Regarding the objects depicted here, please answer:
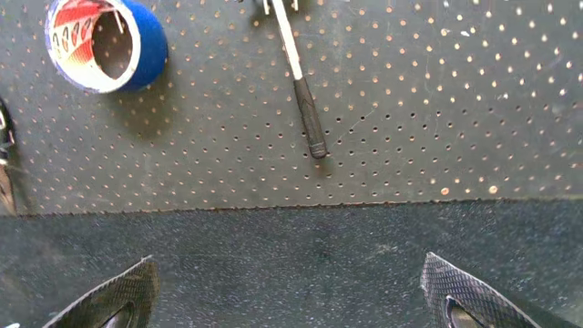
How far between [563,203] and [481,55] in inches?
7.36

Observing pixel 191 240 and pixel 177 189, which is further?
pixel 177 189

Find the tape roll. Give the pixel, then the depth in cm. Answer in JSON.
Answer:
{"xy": [107, 43], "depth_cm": 31.6}

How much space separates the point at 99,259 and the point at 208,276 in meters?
0.13

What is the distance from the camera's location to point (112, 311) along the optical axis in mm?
74

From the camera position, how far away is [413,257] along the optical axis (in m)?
0.28

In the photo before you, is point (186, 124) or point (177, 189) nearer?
point (186, 124)

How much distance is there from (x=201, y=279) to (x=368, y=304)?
15.5cm

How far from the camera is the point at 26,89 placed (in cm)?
34.3

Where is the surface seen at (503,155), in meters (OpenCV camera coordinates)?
(0.227, -0.012, 0.315)

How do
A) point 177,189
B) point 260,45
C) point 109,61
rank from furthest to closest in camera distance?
point 177,189 > point 109,61 > point 260,45

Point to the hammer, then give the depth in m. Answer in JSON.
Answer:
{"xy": [301, 82], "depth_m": 0.301}

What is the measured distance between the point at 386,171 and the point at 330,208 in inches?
3.04

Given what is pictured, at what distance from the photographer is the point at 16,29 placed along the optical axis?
0.32 meters

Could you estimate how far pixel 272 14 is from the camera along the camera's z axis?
289 millimetres

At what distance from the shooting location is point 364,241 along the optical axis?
0.30 meters

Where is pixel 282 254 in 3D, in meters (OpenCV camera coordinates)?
(-0.007, 0.089, 0.301)

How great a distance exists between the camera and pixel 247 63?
308 millimetres

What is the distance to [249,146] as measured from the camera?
0.34 metres
